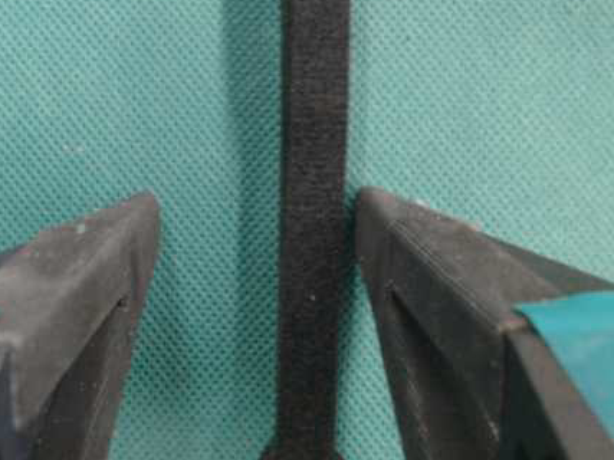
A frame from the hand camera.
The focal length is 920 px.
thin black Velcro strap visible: Yes.
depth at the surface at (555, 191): 15 centimetres.
